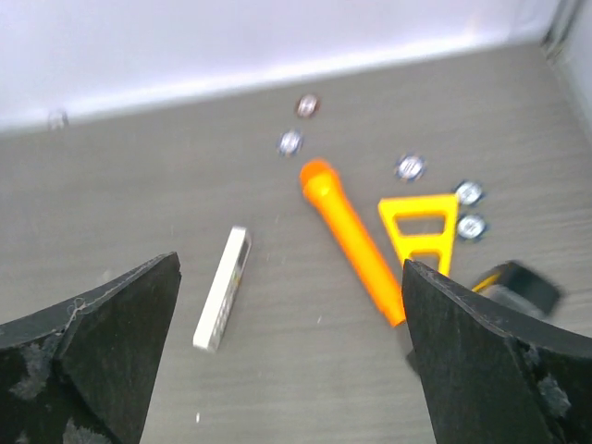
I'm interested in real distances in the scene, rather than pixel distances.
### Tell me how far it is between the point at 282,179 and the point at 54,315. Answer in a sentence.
Measured point to point, the point at 282,179 and the point at 54,315 are 50.3 centimetres apart.

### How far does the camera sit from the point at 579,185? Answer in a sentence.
Along the camera's viewing axis, the point at 579,185 is 48.9 centimetres out.

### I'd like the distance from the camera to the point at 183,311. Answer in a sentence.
The point at 183,311 is at a depth of 51.2 centimetres.

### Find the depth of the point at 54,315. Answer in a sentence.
From the viewpoint of this photo, the point at 54,315 is 8.9 centimetres away.

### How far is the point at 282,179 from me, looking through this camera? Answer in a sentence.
The point at 282,179 sits 58.4 centimetres from the camera.

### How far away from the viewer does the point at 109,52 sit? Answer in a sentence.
Along the camera's viewing axis, the point at 109,52 is 66.3 centimetres out.

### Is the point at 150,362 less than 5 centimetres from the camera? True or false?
False

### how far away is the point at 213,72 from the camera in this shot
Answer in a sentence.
The depth of the point at 213,72 is 70.1 centimetres.

